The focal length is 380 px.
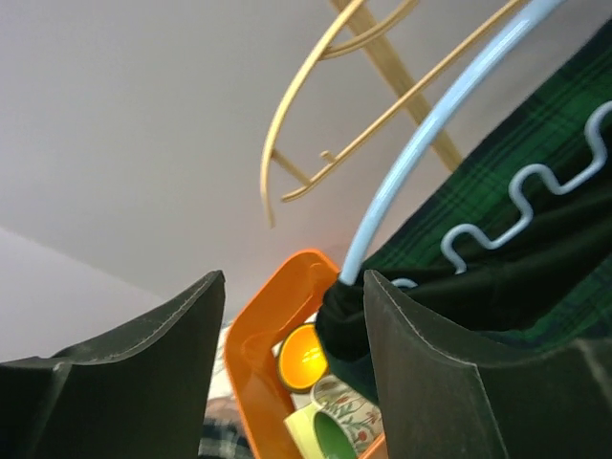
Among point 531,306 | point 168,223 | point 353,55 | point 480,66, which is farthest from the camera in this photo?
point 168,223

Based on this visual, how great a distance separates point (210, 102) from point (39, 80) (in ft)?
0.745

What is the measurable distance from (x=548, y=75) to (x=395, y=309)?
1.695ft

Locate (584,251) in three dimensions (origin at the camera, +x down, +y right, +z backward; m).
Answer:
(0.010, 0.142, -0.190)

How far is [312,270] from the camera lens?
0.759m

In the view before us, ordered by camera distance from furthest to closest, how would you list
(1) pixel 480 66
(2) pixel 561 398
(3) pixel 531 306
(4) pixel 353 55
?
(4) pixel 353 55 > (3) pixel 531 306 > (1) pixel 480 66 > (2) pixel 561 398

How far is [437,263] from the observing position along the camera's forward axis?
0.722 feet

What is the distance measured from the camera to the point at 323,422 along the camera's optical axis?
0.554 m

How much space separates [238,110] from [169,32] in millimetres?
126

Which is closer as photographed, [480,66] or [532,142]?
[480,66]

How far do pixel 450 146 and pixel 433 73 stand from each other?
156mm

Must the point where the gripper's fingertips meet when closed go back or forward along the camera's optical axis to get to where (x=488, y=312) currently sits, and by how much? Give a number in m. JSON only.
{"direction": "forward", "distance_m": 0.052}

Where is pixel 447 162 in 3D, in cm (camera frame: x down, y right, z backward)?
(-8.9, 17.8, -48.1)

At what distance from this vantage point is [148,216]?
71.2 cm

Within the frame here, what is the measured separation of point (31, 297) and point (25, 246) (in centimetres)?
11.0

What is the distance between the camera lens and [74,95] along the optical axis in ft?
1.685

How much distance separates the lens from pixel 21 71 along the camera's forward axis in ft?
1.597

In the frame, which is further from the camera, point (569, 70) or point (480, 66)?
point (569, 70)

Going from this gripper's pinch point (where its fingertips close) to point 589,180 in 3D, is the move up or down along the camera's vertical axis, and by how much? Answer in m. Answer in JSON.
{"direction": "up", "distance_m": 0.048}

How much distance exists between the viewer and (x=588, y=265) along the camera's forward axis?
0.192 meters

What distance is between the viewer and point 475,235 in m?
0.215

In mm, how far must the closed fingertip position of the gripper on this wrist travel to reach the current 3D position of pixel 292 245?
624

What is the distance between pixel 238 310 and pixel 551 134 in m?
0.898

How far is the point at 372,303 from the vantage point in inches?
5.22

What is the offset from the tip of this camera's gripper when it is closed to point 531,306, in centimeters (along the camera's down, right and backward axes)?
(2.0, 12.5, -4.9)

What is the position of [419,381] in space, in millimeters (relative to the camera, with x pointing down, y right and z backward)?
(31, 23, -77)

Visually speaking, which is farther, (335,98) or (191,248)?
(191,248)
